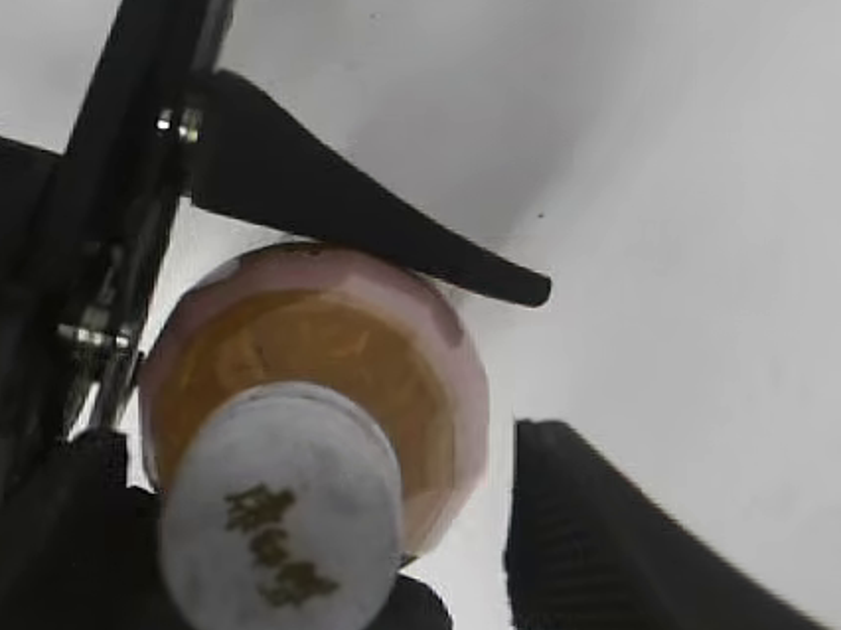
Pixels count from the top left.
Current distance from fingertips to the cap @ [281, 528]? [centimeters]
around 1.5 cm
